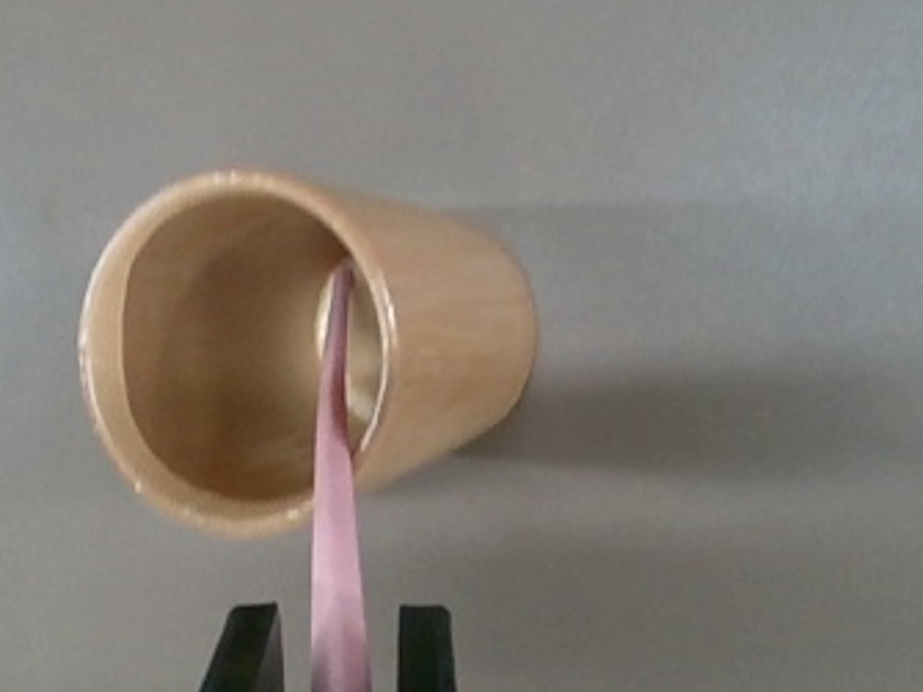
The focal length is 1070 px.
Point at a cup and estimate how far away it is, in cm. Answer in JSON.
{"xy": [213, 279], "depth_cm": 29.7}
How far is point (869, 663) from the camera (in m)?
0.31
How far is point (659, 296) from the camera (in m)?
0.33
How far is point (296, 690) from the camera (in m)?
0.38
